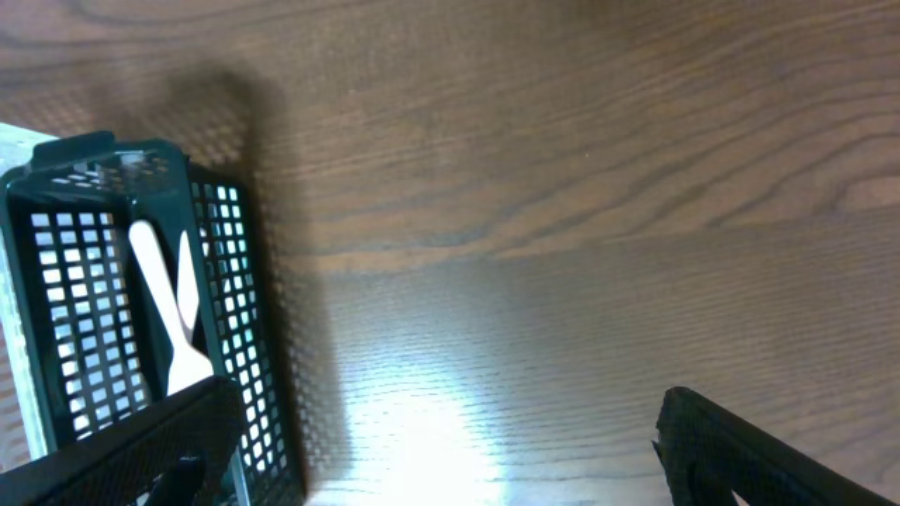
Compared with the fingertips, the white utensil at [191, 367] sits off to the side by 19.0cm to the left.
Distance from the fingertips to the black basket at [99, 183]: 32.3cm.
Seen from the camera, the white utensil at [191, 367] lies at a depth of 33.7cm.
